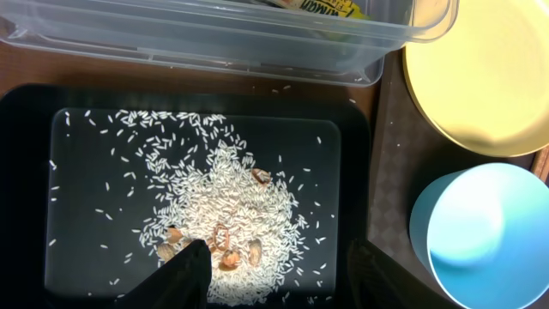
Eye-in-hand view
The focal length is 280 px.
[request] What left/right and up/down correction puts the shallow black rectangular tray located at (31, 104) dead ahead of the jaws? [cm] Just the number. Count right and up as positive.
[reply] -18.3, 1.6
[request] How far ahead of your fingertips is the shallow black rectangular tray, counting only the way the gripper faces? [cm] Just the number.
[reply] 13.0
